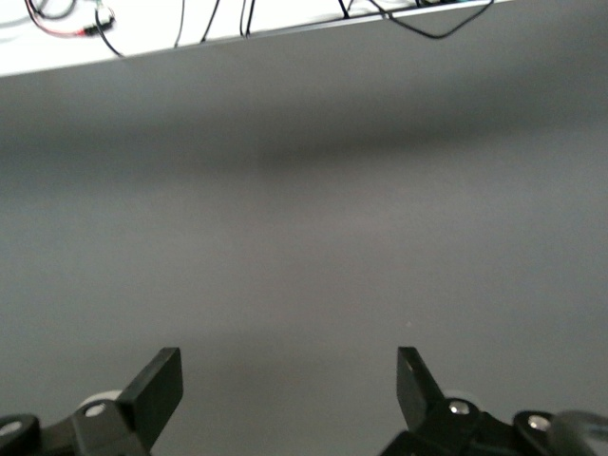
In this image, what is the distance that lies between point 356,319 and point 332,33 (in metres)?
0.427

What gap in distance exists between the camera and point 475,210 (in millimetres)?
534

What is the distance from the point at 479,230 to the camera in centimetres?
53.4

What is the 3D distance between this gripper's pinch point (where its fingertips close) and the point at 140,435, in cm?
6.3

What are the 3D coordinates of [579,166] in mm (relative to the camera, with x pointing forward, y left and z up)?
(530, -396, 91)

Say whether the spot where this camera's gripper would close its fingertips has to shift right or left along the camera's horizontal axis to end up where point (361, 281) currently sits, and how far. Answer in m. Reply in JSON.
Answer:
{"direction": "right", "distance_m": 0.088}

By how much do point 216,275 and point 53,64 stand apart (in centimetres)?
41.4

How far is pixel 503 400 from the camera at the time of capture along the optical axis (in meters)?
0.528

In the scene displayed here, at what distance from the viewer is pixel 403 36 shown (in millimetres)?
542

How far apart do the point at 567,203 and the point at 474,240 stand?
0.147 meters

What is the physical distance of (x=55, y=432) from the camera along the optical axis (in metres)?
0.097

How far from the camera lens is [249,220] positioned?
1.784ft

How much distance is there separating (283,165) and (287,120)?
0.224 feet

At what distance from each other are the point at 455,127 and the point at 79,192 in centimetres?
57.3

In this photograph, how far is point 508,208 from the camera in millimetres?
533

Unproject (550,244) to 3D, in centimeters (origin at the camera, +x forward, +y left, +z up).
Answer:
(53.0, -35.4, -2.3)

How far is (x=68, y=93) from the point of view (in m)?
0.555

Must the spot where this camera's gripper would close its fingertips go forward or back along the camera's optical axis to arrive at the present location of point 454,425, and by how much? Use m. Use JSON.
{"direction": "back", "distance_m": 0.067}

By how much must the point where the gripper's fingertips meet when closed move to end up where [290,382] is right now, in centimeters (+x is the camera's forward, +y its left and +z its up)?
(38.4, 1.7, -17.4)

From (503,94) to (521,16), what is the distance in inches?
4.73

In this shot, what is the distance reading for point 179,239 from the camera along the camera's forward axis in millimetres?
547

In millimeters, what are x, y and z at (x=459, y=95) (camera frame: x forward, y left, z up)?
(538, -223, 197)
